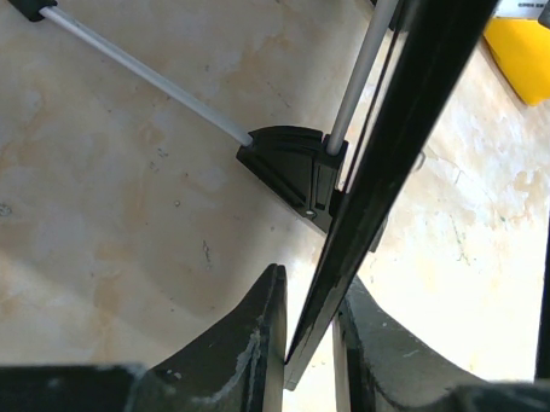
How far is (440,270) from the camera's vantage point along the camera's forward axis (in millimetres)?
283

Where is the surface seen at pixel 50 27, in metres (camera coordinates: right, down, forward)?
(-0.075, -0.060, 0.179)

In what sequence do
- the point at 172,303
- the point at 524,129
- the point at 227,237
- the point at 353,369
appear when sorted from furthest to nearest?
the point at 524,129, the point at 227,237, the point at 172,303, the point at 353,369

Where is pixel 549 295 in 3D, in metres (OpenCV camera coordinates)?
(0.200, 0.065, 0.365)

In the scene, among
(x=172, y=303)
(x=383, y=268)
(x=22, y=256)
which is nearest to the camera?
(x=22, y=256)

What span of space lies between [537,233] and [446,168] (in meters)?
0.111

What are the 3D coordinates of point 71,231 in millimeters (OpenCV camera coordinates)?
(-63, 8, 165)

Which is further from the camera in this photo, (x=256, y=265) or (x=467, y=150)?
(x=467, y=150)

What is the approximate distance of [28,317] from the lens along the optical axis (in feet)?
0.497

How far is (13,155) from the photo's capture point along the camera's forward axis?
0.529ft

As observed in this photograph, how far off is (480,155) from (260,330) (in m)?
0.296

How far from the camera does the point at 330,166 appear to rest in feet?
0.689

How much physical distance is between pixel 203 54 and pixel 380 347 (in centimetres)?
16.4

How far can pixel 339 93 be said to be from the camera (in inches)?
10.42

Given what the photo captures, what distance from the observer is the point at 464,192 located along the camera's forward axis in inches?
12.68

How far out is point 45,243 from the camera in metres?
0.160

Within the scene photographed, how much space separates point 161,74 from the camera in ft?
0.661

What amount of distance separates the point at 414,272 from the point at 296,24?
139mm

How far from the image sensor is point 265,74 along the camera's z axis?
23.6cm

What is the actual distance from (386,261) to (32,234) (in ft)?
0.531

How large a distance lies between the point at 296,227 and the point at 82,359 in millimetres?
101

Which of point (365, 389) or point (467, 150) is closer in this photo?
point (365, 389)
